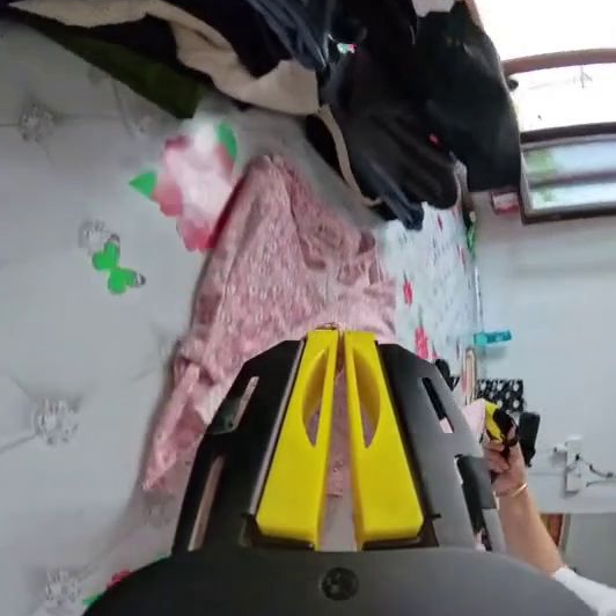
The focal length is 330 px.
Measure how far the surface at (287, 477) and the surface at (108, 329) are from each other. 21.8 cm
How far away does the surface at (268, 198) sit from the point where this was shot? 34.5 cm
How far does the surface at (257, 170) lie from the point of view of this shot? 35.7 cm
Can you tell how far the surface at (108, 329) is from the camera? 22.7 cm
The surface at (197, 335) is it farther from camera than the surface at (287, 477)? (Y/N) Y
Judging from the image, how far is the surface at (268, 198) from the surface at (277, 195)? 1.5 cm
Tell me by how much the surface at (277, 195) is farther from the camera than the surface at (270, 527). 29.7 cm
